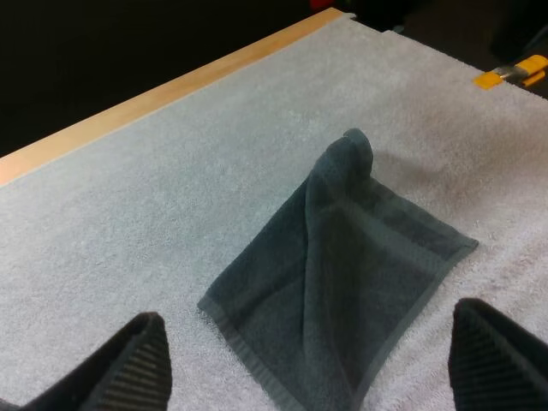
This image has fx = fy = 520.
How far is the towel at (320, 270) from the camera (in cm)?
51.4
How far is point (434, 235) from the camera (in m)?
0.522
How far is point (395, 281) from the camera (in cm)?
48.9
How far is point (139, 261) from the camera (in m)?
0.529
